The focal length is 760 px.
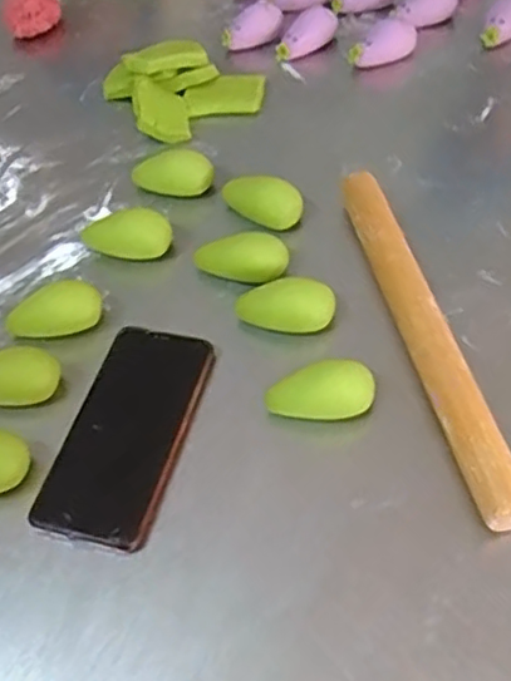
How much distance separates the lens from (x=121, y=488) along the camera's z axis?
19.28 inches

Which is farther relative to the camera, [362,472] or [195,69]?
[195,69]

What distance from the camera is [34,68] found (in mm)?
819

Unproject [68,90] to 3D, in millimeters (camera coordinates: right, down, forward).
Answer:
(-188, -252, 765)

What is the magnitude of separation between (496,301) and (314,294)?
0.139 m

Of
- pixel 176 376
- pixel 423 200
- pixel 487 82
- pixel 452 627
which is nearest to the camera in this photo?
pixel 452 627

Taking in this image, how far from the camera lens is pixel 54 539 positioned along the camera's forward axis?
0.480m

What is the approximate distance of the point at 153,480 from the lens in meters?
0.493

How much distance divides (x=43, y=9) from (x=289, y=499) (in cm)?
61.8

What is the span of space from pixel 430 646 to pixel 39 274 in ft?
1.316

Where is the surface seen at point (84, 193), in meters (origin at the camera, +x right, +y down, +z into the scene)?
(-0.150, -0.130, 0.671)

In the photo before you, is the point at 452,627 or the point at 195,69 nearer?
the point at 452,627

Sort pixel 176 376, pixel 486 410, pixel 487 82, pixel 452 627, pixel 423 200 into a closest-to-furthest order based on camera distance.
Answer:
pixel 452 627
pixel 486 410
pixel 176 376
pixel 423 200
pixel 487 82

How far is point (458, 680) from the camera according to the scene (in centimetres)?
40.8

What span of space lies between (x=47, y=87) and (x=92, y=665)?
58.0 centimetres

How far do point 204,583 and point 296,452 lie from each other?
10.3 centimetres

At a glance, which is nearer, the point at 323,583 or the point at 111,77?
the point at 323,583

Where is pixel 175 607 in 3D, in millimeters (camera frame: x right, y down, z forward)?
(-46, 154, 446)

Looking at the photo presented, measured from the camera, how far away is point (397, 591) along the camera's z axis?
439 millimetres

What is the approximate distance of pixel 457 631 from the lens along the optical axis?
42.2 cm

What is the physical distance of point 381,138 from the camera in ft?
2.237

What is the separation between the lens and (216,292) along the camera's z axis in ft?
1.953

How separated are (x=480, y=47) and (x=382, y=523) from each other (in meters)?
0.520
